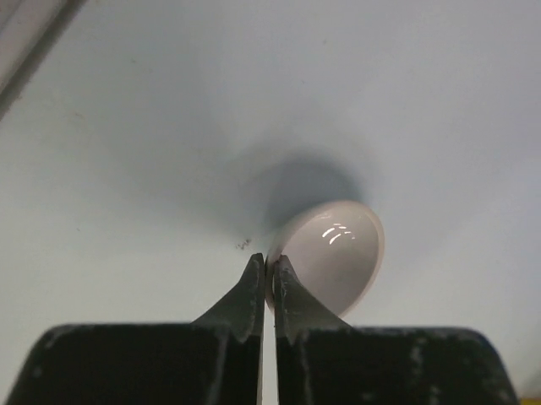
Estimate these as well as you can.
From the camera, how far is the spot at pixel (506, 235)? Answer in meters. Roughly is fine.
0.22
how far away is the spot at pixel (269, 235) from the spot at pixel (215, 19)
Answer in meters. Roughly is fine.
0.10
Could you estimate how far the spot at pixel (392, 283) is from the camera? Answer in meters. Roughly is fine.
0.21
Find the distance between the spot at pixel (141, 320) and the camera. Answer in meters. Roughly is fine.
0.03
Give me the depth of the spot at pixel (215, 19). Answer in meters. Roughly is fine.
0.12
For the spot at pixel (374, 15) and the spot at pixel (269, 235), whose distance to the camera is larger?
spot at pixel (269, 235)
